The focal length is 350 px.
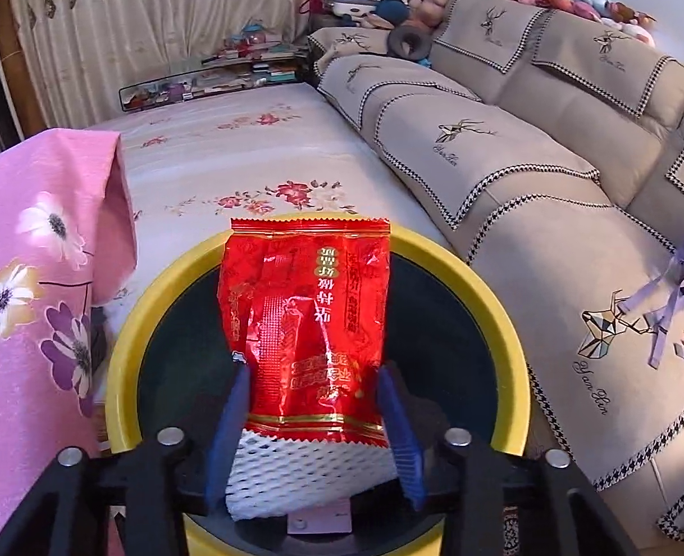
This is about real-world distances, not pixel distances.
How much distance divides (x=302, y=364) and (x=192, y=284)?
13.1cm

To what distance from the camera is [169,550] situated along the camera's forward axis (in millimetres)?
40

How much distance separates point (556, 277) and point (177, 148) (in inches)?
58.99

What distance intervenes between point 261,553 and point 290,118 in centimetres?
171.1

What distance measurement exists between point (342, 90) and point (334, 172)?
1.718ft

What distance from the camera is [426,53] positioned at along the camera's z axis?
155.8cm

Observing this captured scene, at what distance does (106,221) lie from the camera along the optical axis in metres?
0.38

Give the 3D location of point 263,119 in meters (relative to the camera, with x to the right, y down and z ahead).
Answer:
(-0.373, -0.783, 1.546)

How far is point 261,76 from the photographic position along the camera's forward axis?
6.328 feet

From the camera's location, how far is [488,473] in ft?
0.20

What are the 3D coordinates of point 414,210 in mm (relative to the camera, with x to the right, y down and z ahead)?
(228, -211, 1056)

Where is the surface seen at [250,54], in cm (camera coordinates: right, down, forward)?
(-58.6, -151.4, 192.4)

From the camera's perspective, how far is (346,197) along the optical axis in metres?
1.09

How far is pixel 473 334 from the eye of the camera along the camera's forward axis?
204 mm

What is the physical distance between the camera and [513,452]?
138mm

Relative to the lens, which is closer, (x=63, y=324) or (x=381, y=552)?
(x=381, y=552)

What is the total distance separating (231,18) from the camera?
1887mm

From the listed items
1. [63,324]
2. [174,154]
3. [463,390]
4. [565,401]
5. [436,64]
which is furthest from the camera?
[436,64]

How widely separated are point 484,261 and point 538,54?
1.03 m

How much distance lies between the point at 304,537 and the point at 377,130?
1.22 meters

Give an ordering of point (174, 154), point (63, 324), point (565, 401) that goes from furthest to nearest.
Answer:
1. point (174, 154)
2. point (565, 401)
3. point (63, 324)

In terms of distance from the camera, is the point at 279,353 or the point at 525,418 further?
the point at 525,418
